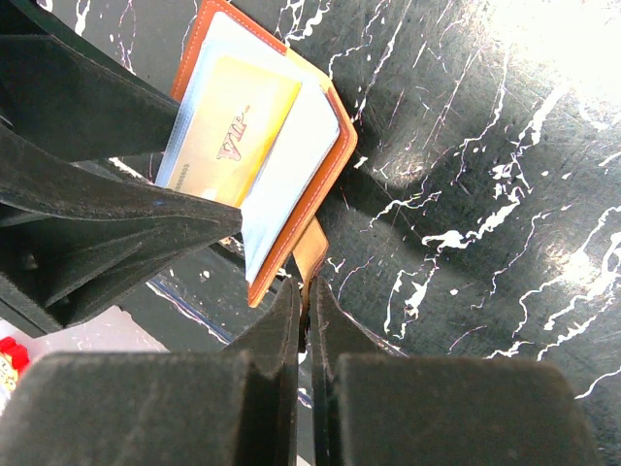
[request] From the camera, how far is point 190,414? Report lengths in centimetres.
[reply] 3.0cm.
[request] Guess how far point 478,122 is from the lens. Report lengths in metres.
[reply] 0.176m.
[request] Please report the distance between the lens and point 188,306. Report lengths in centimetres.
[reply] 30.9cm.
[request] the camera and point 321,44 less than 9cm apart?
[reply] No.
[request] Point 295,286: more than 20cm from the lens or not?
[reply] No.
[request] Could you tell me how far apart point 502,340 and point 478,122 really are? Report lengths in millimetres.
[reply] 115mm.
